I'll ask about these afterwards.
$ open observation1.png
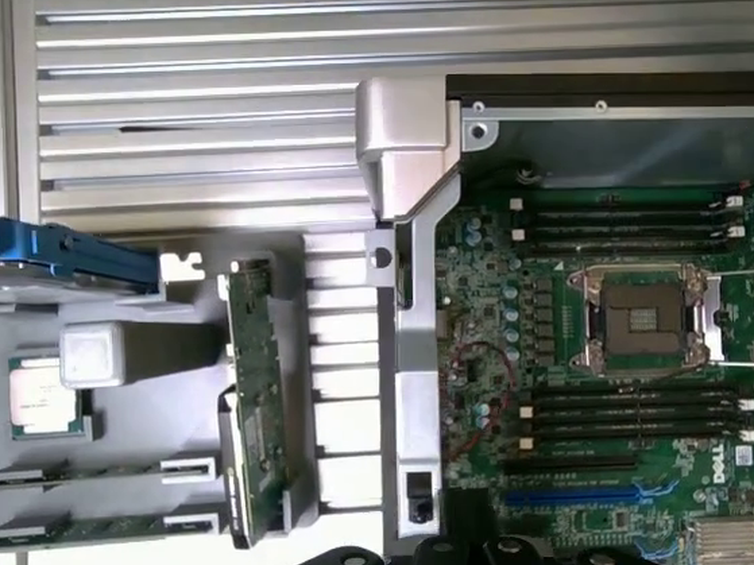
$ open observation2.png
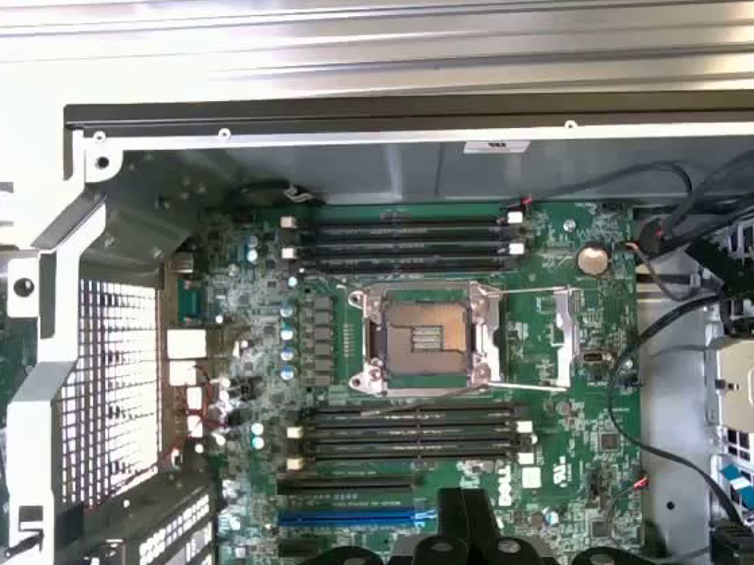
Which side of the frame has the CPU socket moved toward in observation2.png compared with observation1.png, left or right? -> left
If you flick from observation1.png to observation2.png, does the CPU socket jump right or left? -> left
